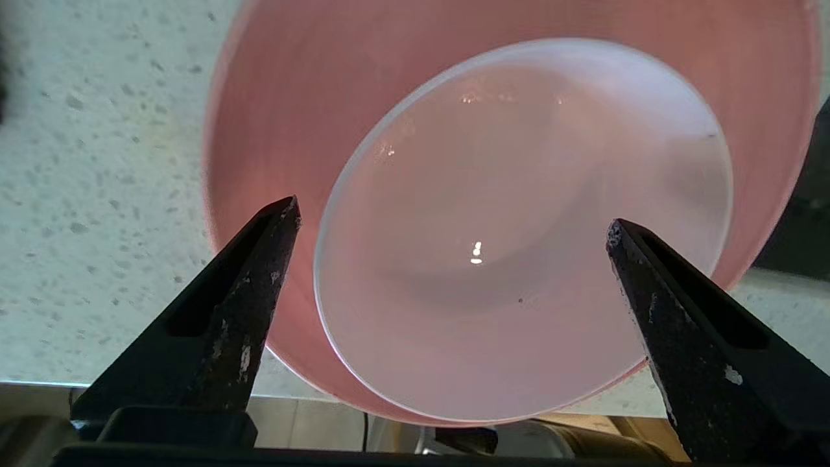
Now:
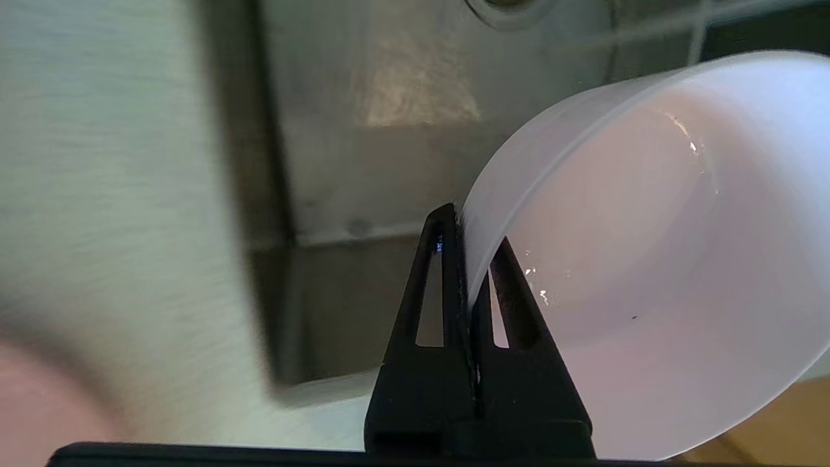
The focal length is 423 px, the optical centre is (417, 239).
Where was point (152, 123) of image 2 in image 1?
out of view
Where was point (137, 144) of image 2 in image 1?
out of view
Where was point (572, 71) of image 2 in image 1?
out of view
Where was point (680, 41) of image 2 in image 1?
out of view
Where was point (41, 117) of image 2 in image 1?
out of view
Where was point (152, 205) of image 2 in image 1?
out of view
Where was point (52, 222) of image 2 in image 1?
out of view
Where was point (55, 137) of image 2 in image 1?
out of view
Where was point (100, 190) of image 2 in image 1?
out of view
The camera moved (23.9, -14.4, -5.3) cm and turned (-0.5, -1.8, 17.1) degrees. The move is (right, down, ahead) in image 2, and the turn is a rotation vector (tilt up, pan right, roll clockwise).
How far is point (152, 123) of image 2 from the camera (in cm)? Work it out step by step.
In image 1: out of view, so can't triangulate
Depth ≈ 19.8 cm
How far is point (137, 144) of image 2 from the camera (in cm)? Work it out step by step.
In image 1: out of view, so can't triangulate
Depth ≈ 20.0 cm
